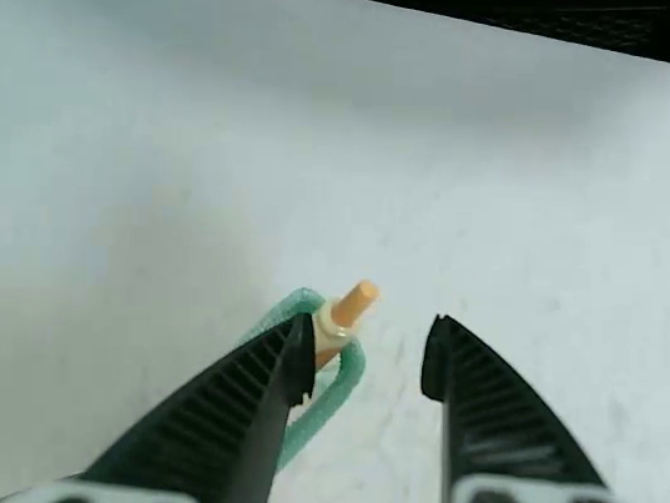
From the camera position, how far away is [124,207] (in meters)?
0.368

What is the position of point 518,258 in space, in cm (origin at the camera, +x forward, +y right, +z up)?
(34.3, 11.2, -0.5)

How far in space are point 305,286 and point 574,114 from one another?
0.678 feet

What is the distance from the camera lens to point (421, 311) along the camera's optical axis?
1.109 feet

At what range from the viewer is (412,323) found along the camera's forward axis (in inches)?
13.25

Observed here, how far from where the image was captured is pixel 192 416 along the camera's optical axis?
0.098m

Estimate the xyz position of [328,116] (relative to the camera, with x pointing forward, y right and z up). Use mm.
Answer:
(371, -4, 89)

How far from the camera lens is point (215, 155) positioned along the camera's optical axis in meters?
0.371

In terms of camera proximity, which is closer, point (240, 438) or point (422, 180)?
point (240, 438)

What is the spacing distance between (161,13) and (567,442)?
397 millimetres

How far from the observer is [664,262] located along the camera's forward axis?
337mm

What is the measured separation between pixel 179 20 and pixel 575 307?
0.323m

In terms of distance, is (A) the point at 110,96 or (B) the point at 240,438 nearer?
(B) the point at 240,438

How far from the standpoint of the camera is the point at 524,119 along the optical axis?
0.363 m

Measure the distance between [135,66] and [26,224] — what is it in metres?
0.127

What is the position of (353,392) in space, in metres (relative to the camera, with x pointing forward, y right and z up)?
(0.329, 0.011, -0.082)

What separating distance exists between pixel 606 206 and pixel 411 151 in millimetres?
126

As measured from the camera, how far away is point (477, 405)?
0.100m

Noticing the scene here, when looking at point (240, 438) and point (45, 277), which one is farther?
point (45, 277)

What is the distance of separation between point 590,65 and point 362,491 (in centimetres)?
30.3

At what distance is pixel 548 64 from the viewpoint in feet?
1.213
